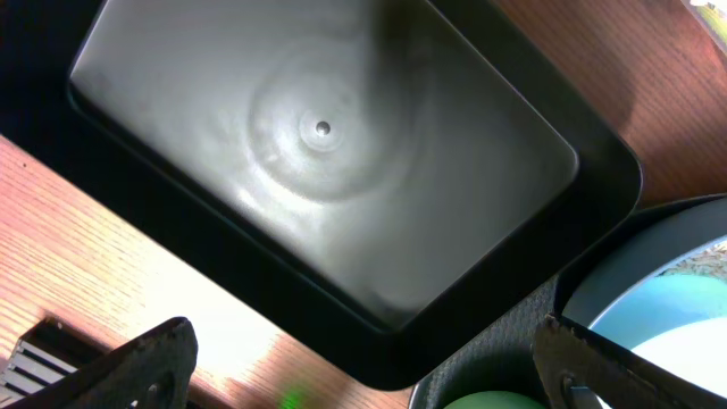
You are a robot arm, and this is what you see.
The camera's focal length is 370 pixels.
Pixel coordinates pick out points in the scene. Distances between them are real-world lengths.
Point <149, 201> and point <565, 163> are 23.7 cm apart.
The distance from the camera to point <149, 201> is 21.1 cm.
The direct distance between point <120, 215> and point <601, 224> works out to 24.7 cm.
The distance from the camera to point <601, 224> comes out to 18.0 cm.
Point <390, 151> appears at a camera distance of 21.0 cm.
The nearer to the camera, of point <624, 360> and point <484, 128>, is point <624, 360>.
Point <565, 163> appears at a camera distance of 20.6 cm.
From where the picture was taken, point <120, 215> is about 19.4 cm away.
